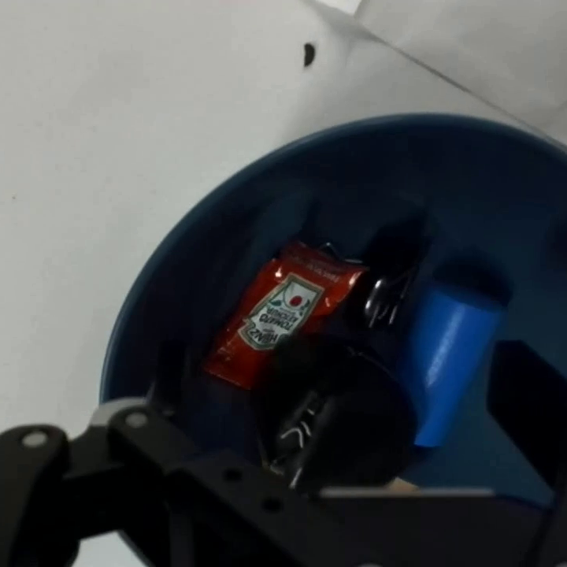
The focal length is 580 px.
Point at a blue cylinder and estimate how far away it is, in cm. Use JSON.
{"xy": [448, 354], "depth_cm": 20.9}
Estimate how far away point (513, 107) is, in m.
0.212
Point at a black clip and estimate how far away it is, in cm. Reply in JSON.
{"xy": [385, 298], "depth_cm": 21.1}
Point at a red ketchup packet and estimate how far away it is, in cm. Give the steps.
Pixel: (279, 314)
Edges: (213, 375), (332, 256)
Size in the image = sqrt((332 - 213)**2 + (375 - 256)**2) = 168 px
Physical size ~ 6.4 cm
Distance from the camera = focal length * physical size / size in the image = 580 * 6.4 / 168 = 22.1 cm
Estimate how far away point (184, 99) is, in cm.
19.6
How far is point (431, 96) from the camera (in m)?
0.207
